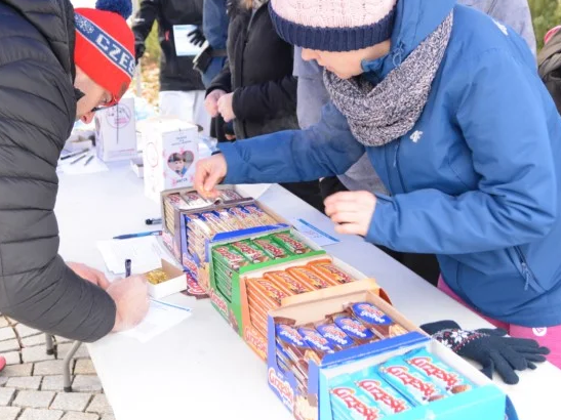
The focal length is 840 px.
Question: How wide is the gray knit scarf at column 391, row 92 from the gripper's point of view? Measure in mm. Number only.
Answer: 265

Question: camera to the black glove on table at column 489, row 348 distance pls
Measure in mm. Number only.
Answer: 1547

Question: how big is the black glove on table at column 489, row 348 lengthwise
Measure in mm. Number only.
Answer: 235

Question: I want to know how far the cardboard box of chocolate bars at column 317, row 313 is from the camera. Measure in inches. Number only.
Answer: 60.6

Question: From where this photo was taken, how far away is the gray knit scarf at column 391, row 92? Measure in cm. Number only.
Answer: 157.8

